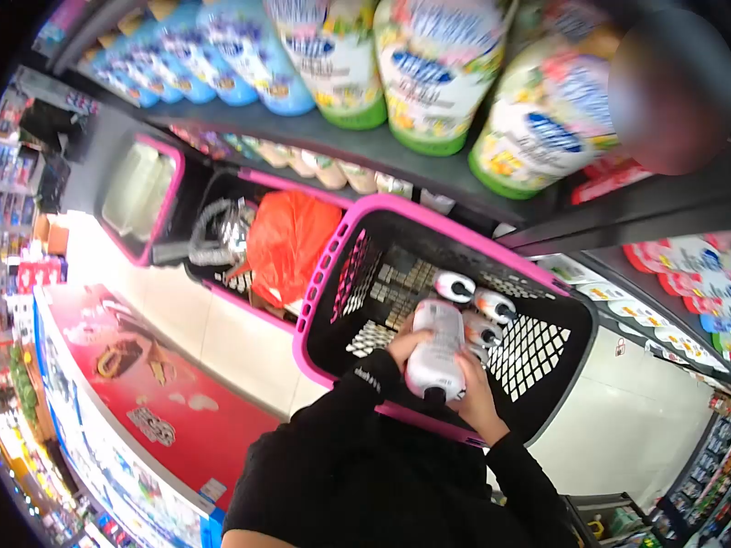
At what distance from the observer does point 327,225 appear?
674 mm

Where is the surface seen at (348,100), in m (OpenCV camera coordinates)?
(-0.022, -0.188, 0.264)

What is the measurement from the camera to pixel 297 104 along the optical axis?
32.3cm

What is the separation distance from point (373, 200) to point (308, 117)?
197mm

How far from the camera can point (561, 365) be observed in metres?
0.481

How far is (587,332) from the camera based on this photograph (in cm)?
43.7

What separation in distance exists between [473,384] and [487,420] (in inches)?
2.68

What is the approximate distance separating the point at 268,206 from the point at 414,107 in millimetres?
527

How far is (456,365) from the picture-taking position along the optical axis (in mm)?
420

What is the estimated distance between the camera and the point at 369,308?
3.027 feet

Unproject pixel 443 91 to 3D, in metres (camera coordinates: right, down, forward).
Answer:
(0.059, -0.148, 0.186)

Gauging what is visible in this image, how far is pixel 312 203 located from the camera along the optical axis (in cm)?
67.7

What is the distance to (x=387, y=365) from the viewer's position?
44.9 cm

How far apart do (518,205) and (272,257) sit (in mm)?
529

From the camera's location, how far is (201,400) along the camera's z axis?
101.0 cm

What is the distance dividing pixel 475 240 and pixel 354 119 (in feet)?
0.950

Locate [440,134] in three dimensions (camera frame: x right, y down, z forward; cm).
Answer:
(7.6, -14.7, 26.1)
